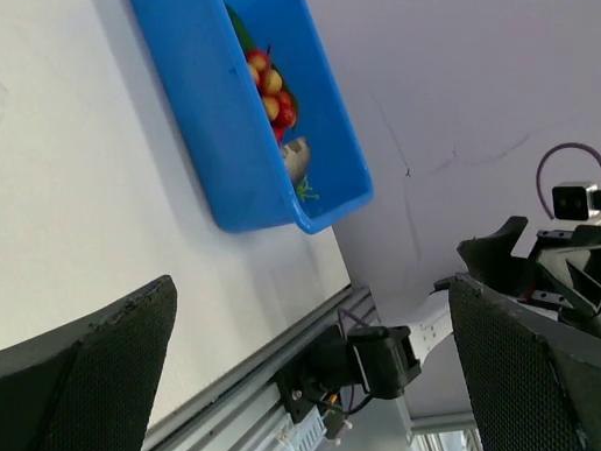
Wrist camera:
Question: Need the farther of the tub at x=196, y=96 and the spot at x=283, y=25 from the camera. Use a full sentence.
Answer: Of the tub at x=196, y=96 and the spot at x=283, y=25, the more remote from the camera is the spot at x=283, y=25.

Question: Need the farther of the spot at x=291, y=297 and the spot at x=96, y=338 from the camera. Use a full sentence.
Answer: Of the spot at x=291, y=297 and the spot at x=96, y=338, the more remote from the camera is the spot at x=291, y=297.

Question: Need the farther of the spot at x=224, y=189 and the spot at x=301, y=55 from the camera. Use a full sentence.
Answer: Of the spot at x=224, y=189 and the spot at x=301, y=55, the more remote from the camera is the spot at x=301, y=55.

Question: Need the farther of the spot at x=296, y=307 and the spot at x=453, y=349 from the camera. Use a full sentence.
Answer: Of the spot at x=296, y=307 and the spot at x=453, y=349, the more remote from the camera is the spot at x=453, y=349.

